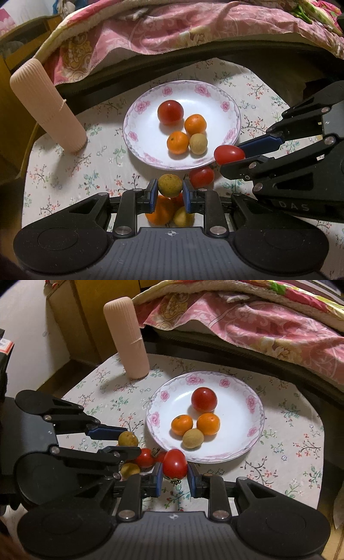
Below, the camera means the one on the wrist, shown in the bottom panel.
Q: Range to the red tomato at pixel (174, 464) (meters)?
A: 0.135 meters.
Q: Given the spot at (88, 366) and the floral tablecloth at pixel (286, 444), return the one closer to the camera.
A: The floral tablecloth at pixel (286, 444).
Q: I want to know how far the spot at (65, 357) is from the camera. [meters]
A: 0.846 meters.
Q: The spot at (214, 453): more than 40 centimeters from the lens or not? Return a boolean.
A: False
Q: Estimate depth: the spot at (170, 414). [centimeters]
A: 27.0 centimeters.
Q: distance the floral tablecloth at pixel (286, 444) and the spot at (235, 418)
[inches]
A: 3.9 inches.
